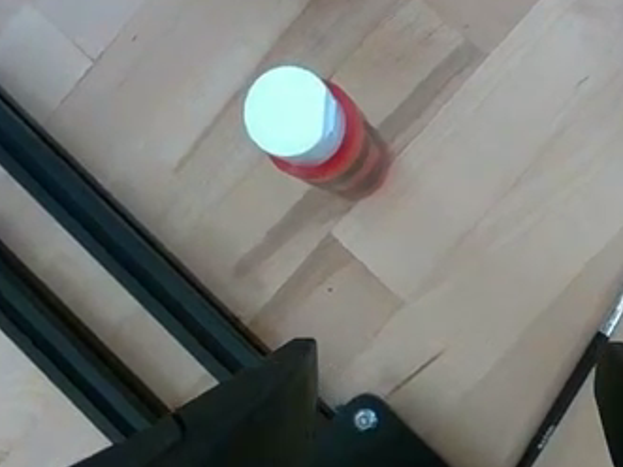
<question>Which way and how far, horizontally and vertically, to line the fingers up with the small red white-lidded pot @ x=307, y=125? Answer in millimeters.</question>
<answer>37 left, then 32 up</answer>
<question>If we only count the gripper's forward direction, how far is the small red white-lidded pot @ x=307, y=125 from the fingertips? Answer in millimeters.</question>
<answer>85</answer>
